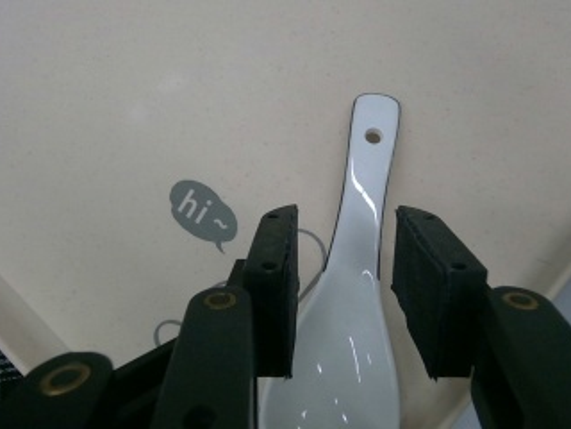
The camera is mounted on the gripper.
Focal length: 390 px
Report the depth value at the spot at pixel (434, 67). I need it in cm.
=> 14.4 centimeters.
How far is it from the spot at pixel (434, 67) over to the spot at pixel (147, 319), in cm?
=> 14.5 centimeters.
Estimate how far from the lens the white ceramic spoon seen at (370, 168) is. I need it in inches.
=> 5.6 inches.
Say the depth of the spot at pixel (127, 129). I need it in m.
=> 0.164 meters.
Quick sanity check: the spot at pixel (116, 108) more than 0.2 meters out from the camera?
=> Nope.
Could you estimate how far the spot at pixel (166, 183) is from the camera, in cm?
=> 15.7 centimeters.
